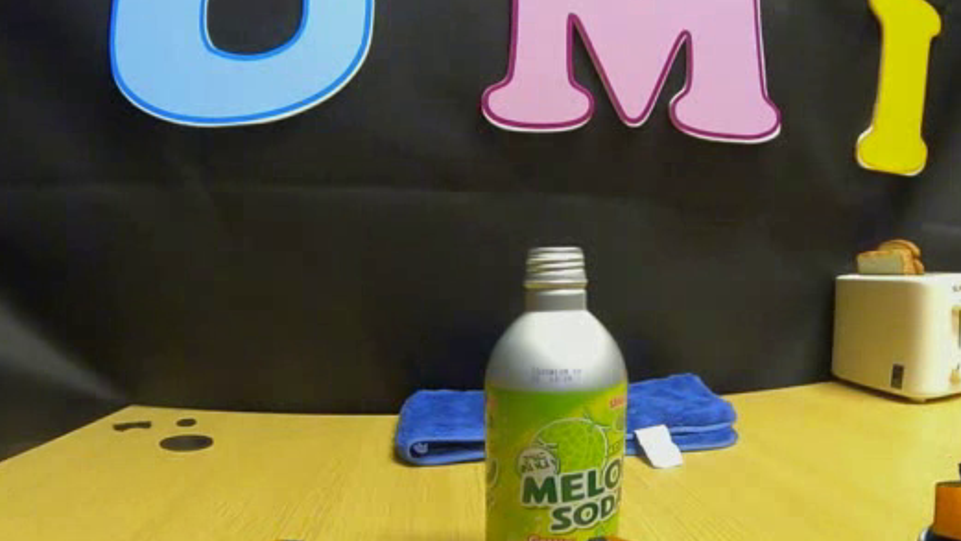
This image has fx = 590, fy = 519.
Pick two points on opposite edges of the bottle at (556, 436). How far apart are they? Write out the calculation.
True span: about 6.1 cm
Opposite edges: (485, 435), (625, 437)
Span in pixels = sqrt((625 - 485)^2 + (437 - 435)^2) = 140 px
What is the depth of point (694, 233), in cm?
65.6
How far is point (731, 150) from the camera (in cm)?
63.6
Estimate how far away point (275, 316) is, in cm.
63.5
